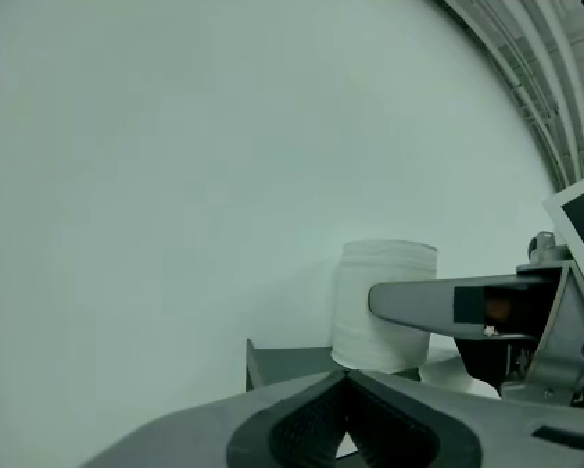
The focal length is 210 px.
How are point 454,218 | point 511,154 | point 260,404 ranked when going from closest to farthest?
1. point 260,404
2. point 454,218
3. point 511,154

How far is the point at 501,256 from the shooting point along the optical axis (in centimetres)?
34.7

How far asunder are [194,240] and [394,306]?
160 mm

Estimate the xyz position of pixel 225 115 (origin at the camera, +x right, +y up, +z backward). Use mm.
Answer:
(-67, 115, -199)

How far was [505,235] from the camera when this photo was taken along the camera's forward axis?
1.219 ft

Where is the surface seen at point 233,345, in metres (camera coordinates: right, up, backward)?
(-0.053, -0.091, -0.163)

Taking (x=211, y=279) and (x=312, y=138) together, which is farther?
(x=312, y=138)

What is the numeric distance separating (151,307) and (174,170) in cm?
11.3

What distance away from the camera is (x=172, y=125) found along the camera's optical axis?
0.182 metres

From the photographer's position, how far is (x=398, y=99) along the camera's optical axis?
0.295 m

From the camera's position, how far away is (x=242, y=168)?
0.195 metres

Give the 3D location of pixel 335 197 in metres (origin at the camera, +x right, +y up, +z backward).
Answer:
(0.044, 0.039, -0.220)

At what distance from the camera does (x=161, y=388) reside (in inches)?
5.43

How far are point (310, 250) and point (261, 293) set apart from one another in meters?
0.060

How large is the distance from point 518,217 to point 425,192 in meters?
0.540

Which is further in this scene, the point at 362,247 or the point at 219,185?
the point at 219,185

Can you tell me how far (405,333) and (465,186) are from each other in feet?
1.198

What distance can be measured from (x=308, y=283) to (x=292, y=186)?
0.095 meters

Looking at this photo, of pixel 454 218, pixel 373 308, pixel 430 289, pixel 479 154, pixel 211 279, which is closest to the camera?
pixel 430 289

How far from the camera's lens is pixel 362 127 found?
0.253 metres

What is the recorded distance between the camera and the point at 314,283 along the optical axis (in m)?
0.195

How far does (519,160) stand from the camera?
1.855 ft

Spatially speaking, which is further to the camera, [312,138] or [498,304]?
[312,138]
